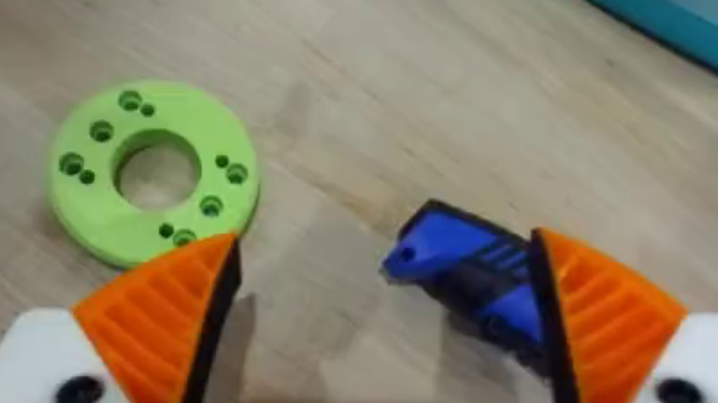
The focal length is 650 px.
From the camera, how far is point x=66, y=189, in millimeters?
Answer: 276 millimeters
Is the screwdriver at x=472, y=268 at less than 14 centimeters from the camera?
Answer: no
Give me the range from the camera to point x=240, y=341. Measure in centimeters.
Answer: 29.4 centimeters
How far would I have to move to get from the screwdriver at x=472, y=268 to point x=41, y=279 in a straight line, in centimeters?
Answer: 18.8 centimeters
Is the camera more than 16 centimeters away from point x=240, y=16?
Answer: yes
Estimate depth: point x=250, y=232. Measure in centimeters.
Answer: 31.1 centimeters
